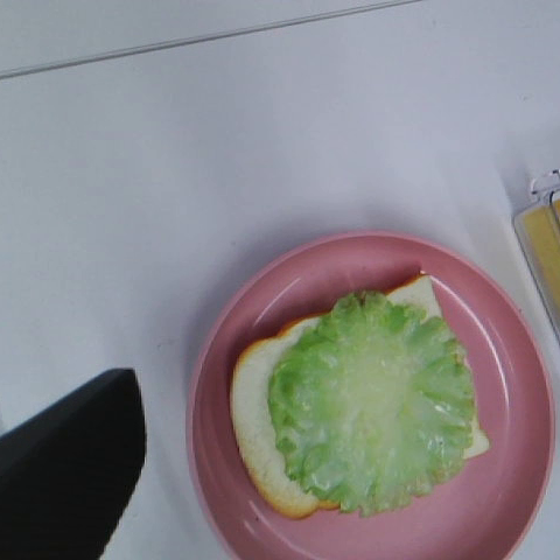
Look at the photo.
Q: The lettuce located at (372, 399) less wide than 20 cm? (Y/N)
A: Y
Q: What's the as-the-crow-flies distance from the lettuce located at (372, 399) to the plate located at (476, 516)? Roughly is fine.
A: approximately 10 cm
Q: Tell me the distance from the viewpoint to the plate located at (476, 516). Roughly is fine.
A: approximately 34 cm
